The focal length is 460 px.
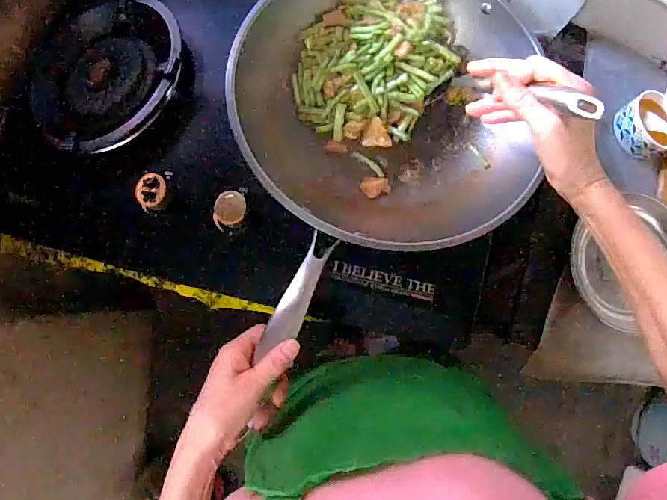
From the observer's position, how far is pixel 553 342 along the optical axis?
1.692ft

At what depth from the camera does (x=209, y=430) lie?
0.339m

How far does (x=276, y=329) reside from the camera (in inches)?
15.66

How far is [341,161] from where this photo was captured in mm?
520

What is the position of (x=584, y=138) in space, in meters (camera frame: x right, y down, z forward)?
(0.186, -0.088, 0.303)

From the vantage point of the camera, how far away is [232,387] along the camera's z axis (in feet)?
1.168

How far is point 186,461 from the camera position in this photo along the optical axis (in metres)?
0.328

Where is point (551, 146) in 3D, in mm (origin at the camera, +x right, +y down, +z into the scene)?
(156, -78, 301)

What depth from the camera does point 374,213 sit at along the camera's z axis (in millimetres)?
494

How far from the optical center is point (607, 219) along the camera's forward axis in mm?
301

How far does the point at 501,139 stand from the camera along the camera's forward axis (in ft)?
1.684
